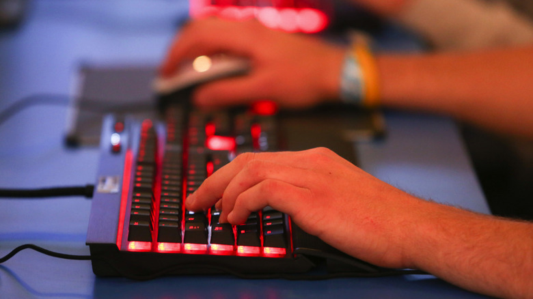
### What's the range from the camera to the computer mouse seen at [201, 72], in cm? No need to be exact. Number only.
85

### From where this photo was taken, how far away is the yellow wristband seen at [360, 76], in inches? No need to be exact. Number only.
34

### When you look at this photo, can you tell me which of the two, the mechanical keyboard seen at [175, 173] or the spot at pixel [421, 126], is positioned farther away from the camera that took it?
spot at pixel [421, 126]

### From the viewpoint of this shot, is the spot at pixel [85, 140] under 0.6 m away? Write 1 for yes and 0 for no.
0

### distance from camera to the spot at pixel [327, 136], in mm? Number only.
801

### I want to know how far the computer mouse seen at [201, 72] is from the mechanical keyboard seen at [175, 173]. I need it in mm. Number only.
166

